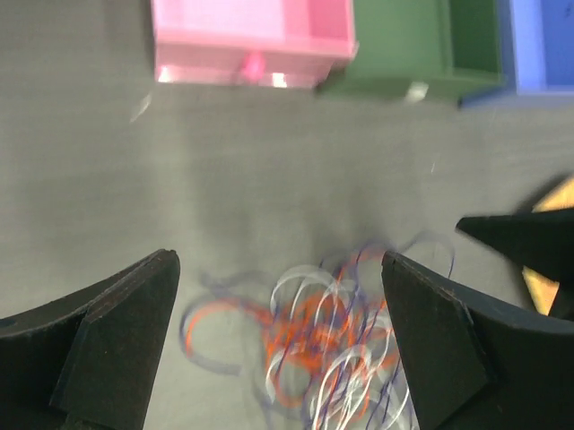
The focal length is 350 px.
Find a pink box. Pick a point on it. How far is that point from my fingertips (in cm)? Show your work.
Where the fingertips would meet: at (279, 260), depth ≈ 14.9 cm
Pink box: at (283, 44), depth ≈ 25.1 cm
Forward = object depth − fingertip depth = 25.1 − 14.9 = 10.2 cm
Right of the fingertips ≈ 0.0 cm
Down from the fingertips ≈ -14.2 cm
Distance = √(forward² + right² + down²) = √(10.2² + 0.0² + (-14.2)²) = 17.5 cm
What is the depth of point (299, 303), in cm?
33.8
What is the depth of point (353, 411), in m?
0.36
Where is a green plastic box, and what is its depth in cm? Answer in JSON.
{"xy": [423, 48], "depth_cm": 39.1}
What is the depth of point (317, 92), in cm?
34.0
